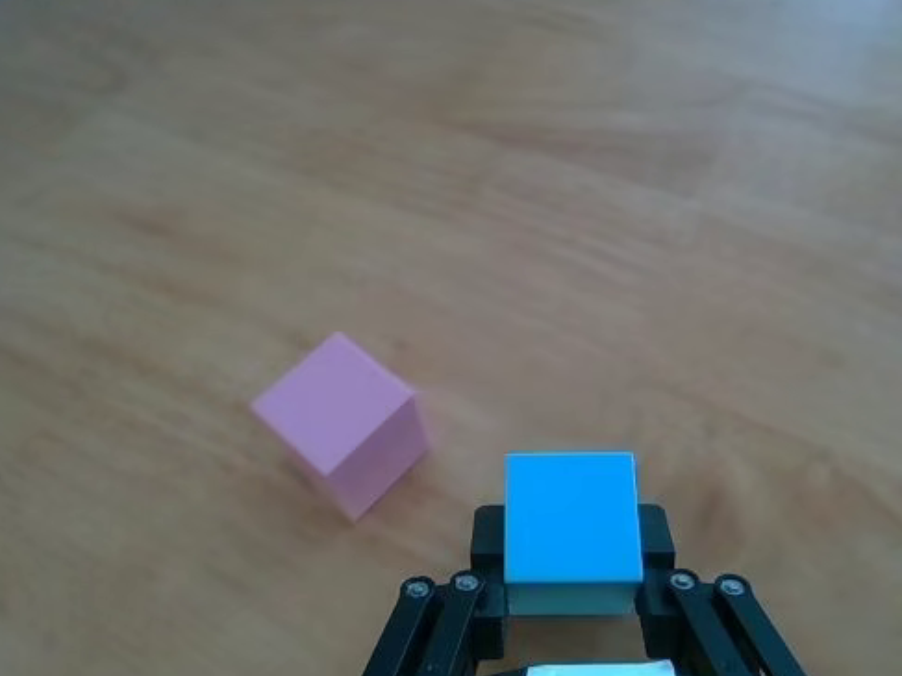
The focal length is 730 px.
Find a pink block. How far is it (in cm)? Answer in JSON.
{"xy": [341, 413], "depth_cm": 18.1}
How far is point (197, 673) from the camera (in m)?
0.176
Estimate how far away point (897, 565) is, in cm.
18.5
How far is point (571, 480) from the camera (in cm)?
16.1
